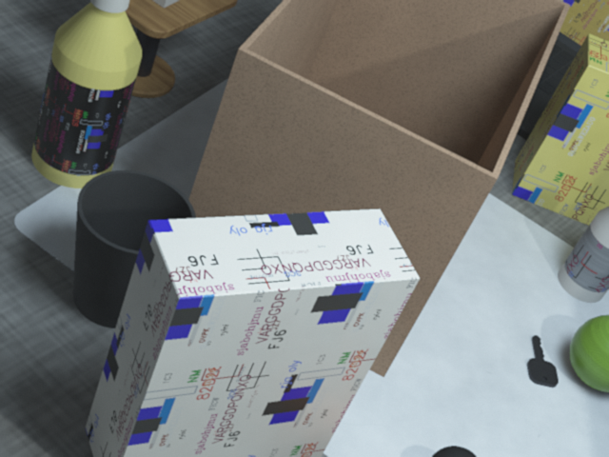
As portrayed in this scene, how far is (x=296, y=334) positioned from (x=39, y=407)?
0.216m

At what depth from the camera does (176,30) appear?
0.981 meters

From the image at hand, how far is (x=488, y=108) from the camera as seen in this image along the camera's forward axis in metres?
1.067

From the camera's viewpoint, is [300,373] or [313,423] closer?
[300,373]

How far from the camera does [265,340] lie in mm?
667

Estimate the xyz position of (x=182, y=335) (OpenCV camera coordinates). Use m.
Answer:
(-0.070, 0.061, 0.632)

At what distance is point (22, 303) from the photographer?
0.840 m

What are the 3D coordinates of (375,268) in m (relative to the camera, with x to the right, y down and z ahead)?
(0.043, 0.024, 0.674)

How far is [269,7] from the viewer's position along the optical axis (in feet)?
4.117

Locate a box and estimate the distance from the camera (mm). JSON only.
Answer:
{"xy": [247, 334], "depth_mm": 656}

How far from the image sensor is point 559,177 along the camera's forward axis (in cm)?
111.3

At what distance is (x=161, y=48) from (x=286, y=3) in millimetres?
324

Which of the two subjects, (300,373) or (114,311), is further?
(114,311)

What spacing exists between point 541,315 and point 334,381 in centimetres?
34.6

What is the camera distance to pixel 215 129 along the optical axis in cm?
82.0

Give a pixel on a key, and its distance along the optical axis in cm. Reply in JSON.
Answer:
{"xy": [541, 367], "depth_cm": 96.2}

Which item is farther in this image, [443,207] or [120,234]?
[120,234]

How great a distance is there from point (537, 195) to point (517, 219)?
0.041 metres

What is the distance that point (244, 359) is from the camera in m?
0.674
